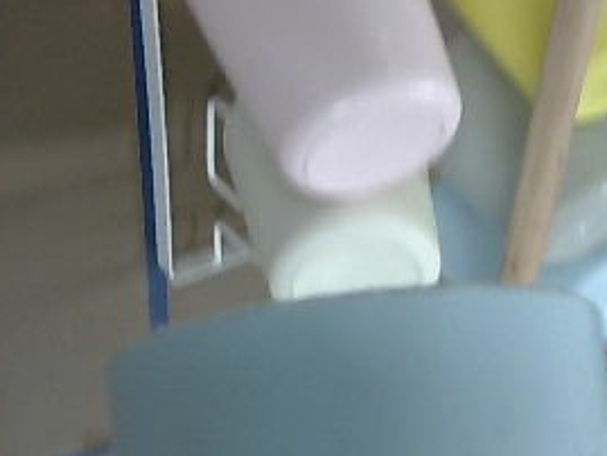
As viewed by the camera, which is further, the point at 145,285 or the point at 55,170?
the point at 145,285

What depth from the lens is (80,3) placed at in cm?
40.9

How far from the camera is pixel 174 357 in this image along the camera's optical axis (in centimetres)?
11.2

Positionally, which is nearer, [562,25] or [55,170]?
[562,25]

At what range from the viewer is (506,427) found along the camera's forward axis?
0.101 meters

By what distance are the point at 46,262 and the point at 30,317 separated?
32 mm

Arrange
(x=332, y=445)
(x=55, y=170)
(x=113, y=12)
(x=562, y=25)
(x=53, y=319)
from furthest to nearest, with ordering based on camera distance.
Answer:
(x=53, y=319) > (x=55, y=170) > (x=113, y=12) > (x=562, y=25) > (x=332, y=445)

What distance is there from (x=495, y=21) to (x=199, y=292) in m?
0.241

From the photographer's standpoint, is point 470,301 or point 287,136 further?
point 287,136

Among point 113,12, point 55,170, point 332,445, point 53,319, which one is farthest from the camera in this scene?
point 53,319

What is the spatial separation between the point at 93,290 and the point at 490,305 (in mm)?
417

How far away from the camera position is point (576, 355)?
11.3 centimetres

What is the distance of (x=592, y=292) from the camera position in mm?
427

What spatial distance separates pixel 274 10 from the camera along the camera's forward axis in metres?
0.312

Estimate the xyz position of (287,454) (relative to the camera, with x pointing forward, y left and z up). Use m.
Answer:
(0.100, 0.002, -0.021)

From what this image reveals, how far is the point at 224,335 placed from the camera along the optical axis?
0.353 feet

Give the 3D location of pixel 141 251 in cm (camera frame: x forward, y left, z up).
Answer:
(50.7, 7.9, -1.1)

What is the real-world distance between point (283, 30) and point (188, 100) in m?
0.160

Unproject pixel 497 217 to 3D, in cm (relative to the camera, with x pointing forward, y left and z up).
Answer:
(41.3, -7.7, 0.4)

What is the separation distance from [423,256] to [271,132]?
0.219ft

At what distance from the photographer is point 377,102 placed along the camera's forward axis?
0.979ft

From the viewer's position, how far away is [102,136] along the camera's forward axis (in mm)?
453
